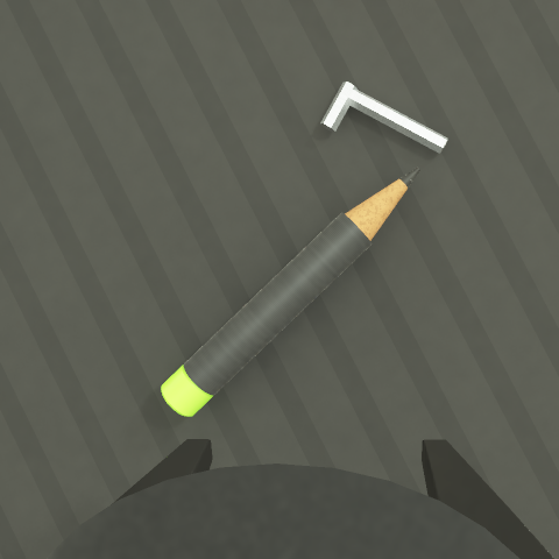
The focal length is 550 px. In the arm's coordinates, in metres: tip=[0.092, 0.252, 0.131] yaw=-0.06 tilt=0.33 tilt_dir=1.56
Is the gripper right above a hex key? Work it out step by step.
Hex key: pixel (381, 114)
Going straight down, the gripper lands at: (329, 403)
Error right in the picture ≈ 0.019 m
Error up in the picture ≈ 0.104 m
Picture right, in the arm's axes = (cos(yaw), sin(yaw)) = (cos(-0.06), sin(-0.06)) = (0.998, -0.060)
Picture up, in the arm's axes = (-sin(yaw), cos(yaw)) = (0.060, 0.998)
Move = error right × picture right + error up × picture up = 0.019 × (0.998, -0.060) + 0.104 × (0.060, 0.998) = (0.025, 0.103) m
Goal = tip + move = (0.092, 0.252) + (0.025, 0.103) = (0.117, 0.355) m
Distance to move = √(0.025² + 0.103²) = 0.106 m
Lined up (within 0.02 m)? 0.106 ≥ 0.02, so no
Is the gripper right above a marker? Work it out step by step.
Marker: pixel (281, 301)
Going straight down, the gripper lands at: (329, 403)
Error right in the picture ≈ -0.015 m
Error up in the picture ≈ 0.038 m
Picture right, in the arm's axes = (cos(yaw), sin(yaw)) = (cos(-0.06), sin(-0.06)) = (0.998, -0.060)
Picture up, in the arm's axes = (-sin(yaw), cos(yaw)) = (0.060, 0.998)
Move = error right × picture right + error up × picture up = -0.015 × (0.998, -0.060) + 0.038 × (0.060, 0.998) = (-0.013, 0.039) m
Goal = tip + move = (0.092, 0.252) + (-0.013, 0.039) = (0.079, 0.291) m
Distance to move = √((-0.013)² + 0.039²) = 0.041 m
Lined up (within 0.02 m)? 0.041 ≥ 0.02, so no
